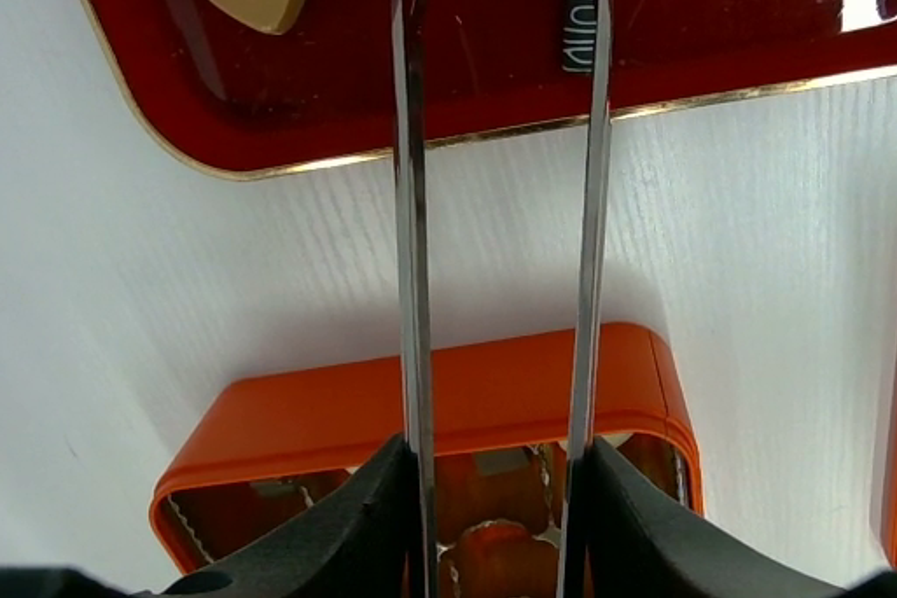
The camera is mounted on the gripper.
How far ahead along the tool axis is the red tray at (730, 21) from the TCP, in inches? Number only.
4.4

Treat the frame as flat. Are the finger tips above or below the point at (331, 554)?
above

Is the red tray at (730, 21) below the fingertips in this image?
no

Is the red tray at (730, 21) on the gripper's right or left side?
right

